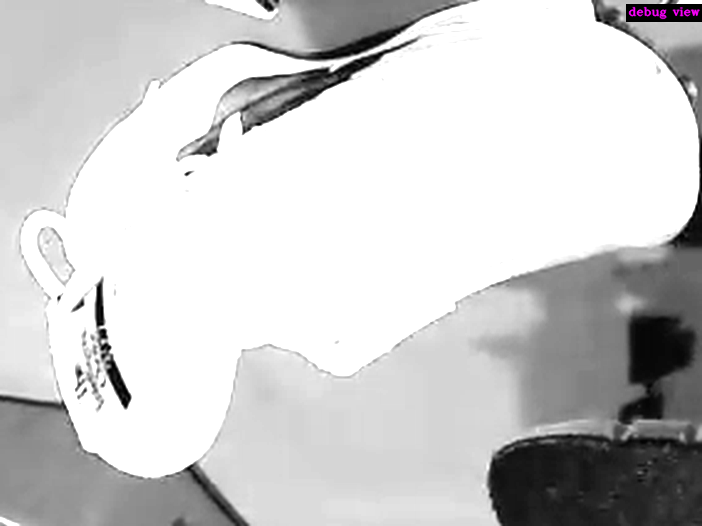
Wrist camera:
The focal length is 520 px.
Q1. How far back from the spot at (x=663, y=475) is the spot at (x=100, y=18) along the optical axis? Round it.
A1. 17 centimeters

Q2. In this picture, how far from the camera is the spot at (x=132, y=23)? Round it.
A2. 23 centimeters

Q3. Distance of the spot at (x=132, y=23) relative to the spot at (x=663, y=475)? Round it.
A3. 28 centimeters

